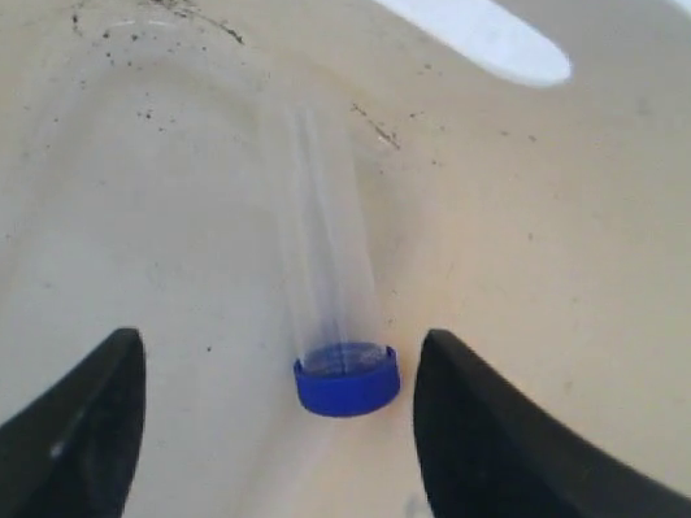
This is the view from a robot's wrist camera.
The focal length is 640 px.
finger-to-dark blue cap gap - 8.7 centimeters
